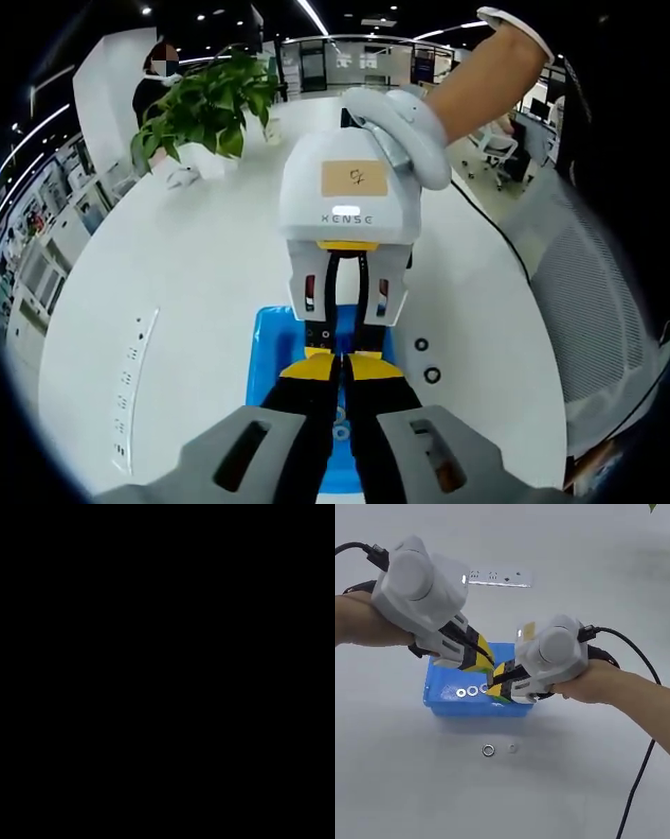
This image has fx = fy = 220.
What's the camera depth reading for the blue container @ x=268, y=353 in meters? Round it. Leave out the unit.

0.20

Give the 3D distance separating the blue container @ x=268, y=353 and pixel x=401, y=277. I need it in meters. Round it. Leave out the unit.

0.15

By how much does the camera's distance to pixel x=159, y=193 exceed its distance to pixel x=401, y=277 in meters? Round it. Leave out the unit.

0.38

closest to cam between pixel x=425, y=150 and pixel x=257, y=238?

pixel x=425, y=150

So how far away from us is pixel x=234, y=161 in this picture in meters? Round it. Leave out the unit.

0.52

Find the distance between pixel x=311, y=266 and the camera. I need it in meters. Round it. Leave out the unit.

0.15

